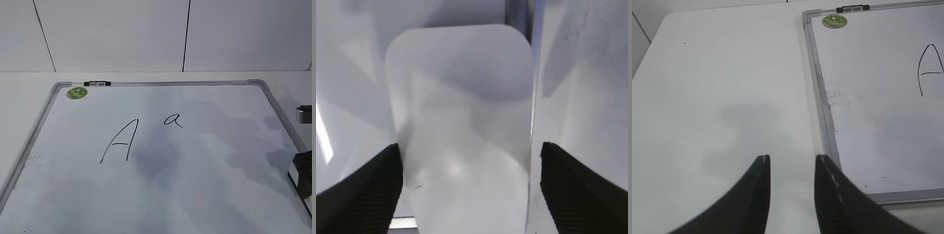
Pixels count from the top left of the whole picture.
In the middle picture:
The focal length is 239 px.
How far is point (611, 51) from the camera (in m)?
0.138
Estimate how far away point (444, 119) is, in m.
0.111
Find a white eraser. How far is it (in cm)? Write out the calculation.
Location: (462, 122)
Edge pixels: (396, 129), (530, 129)
Size in the image = 530 - 396 = 134 px
Real size ~ 6.3 cm
Distance from the camera = focal length * real size / size in the image = 239 * 6.3 / 134 = 11.2 cm
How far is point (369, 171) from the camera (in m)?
0.092
